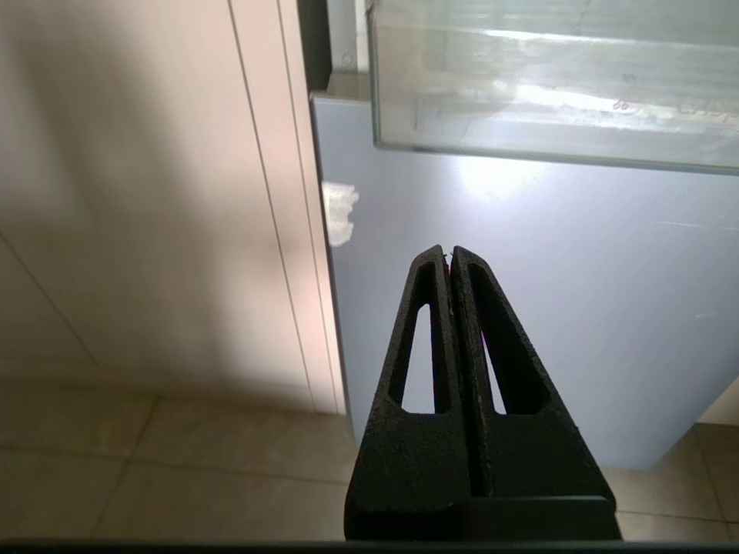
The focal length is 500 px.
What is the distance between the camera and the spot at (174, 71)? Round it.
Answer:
Its depth is about 58 cm.
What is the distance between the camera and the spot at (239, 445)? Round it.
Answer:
Its depth is about 106 cm.
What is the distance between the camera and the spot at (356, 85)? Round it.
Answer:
Its depth is about 51 cm.
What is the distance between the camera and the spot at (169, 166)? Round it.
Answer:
Its depth is about 68 cm.
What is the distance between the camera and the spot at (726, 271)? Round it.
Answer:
Its depth is about 56 cm.
